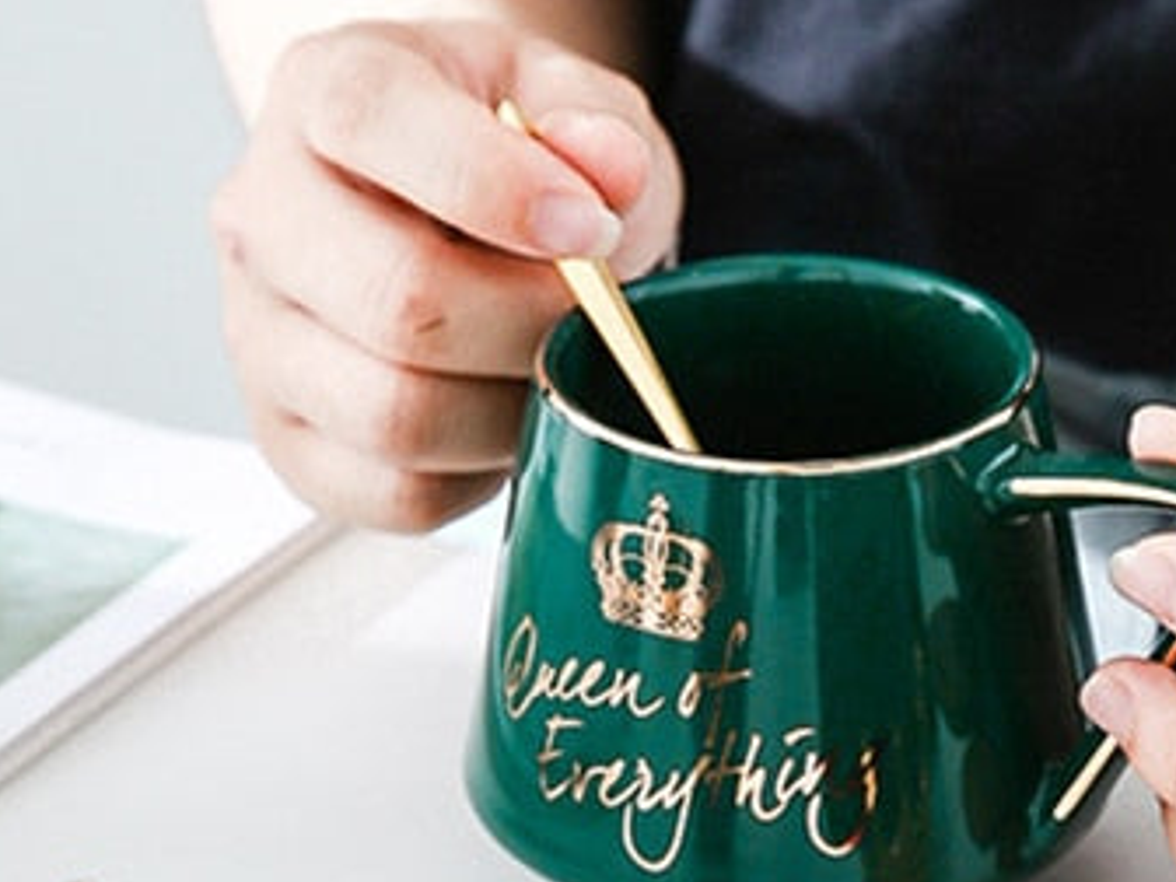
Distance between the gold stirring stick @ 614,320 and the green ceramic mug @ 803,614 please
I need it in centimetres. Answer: 6.9 centimetres.
